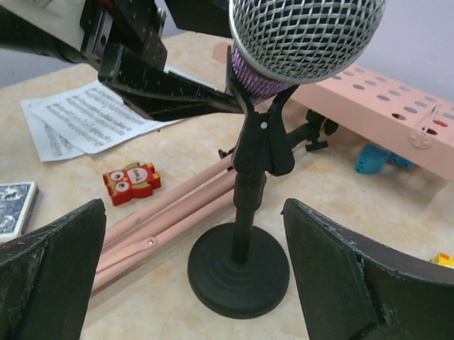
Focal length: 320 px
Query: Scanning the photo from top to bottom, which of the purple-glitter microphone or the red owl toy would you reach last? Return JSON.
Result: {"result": "the red owl toy"}
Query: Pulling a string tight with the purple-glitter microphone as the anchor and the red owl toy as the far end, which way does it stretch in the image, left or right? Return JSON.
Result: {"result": "left"}
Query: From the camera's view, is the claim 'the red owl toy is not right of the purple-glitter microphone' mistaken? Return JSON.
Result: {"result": "no"}
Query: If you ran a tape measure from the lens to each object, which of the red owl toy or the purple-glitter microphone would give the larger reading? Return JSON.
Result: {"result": "the red owl toy"}
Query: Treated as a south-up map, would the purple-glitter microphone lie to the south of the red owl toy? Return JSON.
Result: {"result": "yes"}
